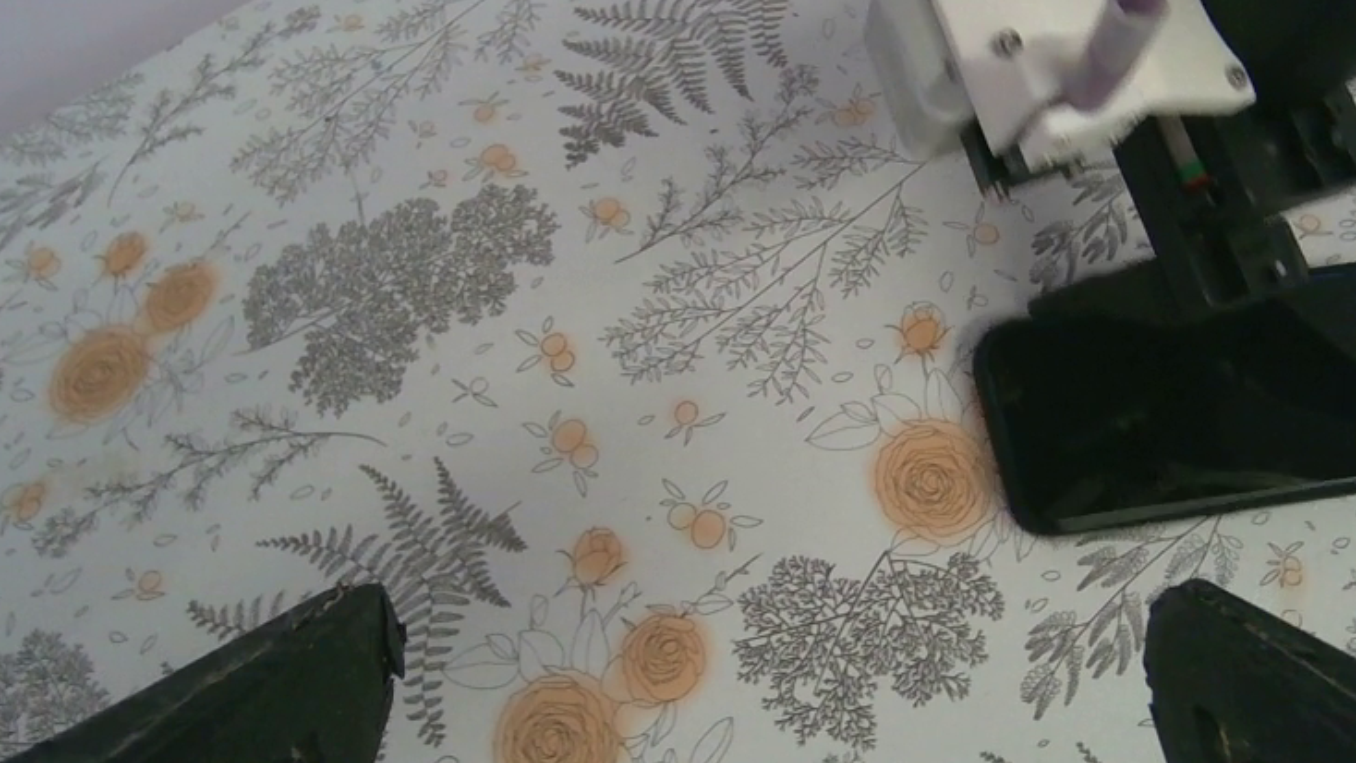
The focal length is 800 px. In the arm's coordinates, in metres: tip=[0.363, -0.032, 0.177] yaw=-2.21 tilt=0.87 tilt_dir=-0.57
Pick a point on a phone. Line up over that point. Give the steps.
Phone: at (1288, 399)
Where the gripper would land: (816, 681)
Error right in the image: about 0.160 m
Error up in the image: about 0.085 m
Image right, in the arm's axes = (cos(yaw), sin(yaw)) = (cos(-2.21), sin(-2.21)) = (-0.597, -0.803)
Image up, in the arm's axes = (-sin(yaw), cos(yaw)) = (0.803, -0.597)
Move = error right * image right + error up * image up = 0.160 * (-0.597, -0.803) + 0.085 * (0.803, -0.597) = (-0.027, -0.179) m
New position = tip + move = (0.363, -0.032) + (-0.027, -0.179) = (0.336, -0.211) m
Distance to move = sqrt((-0.027)^2 + (-0.179)^2) = 0.181 m
Lined up already (within 0.02 m)? 0.181 >= 0.02, so no
